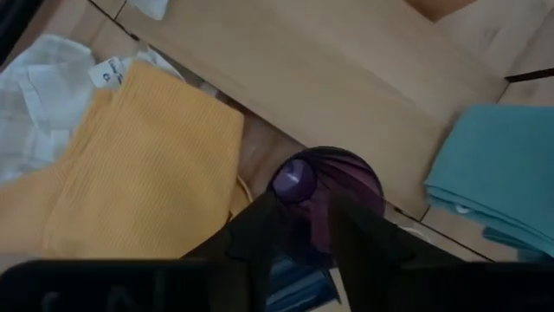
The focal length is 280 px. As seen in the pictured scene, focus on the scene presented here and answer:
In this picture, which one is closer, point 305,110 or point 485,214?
point 485,214

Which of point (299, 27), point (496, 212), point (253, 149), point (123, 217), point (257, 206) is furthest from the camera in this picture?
point (253, 149)

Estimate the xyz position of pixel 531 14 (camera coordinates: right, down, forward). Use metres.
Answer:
(0.349, -0.199, 0.384)

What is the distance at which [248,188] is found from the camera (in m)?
0.354

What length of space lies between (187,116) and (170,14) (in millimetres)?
109

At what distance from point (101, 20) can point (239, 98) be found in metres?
0.189

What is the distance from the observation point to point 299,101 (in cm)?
30.9

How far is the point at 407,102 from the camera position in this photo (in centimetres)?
32.2

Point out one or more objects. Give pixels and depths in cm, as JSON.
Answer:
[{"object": "empty purple tumbler", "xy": [333, 187], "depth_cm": 19.8}, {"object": "shelf", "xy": [329, 82], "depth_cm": 31.1}]

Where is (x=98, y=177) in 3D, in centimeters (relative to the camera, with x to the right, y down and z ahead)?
(-17.4, 1.8, 26.8)

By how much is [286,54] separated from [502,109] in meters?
0.230

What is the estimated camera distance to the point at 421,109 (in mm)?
324

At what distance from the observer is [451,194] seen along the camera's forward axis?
281 millimetres

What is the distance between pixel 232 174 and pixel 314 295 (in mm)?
154

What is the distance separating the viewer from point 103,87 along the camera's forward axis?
0.285 m

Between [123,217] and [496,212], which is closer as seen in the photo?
[496,212]

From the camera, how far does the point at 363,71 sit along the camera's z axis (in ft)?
1.030

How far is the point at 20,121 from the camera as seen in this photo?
310 millimetres
